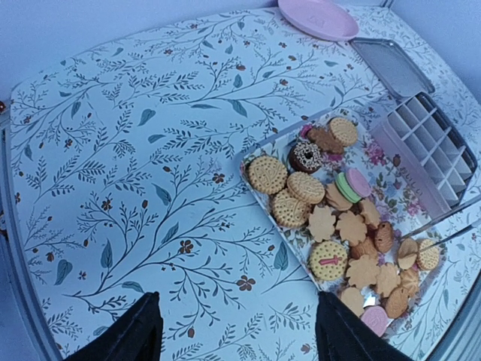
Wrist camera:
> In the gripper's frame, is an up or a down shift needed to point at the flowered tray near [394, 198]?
Shift down.
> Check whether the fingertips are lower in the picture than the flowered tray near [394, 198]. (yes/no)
Yes.
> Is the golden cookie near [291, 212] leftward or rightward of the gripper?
The answer is right.
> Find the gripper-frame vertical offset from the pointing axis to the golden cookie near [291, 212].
You'd move 7.1 centimeters down.
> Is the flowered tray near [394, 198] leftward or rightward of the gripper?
The answer is right.
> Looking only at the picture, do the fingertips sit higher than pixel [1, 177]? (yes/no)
No.
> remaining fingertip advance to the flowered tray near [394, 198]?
Roughly 22.1 centimeters ahead of the tips.
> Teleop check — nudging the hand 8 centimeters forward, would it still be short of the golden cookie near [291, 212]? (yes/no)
Yes
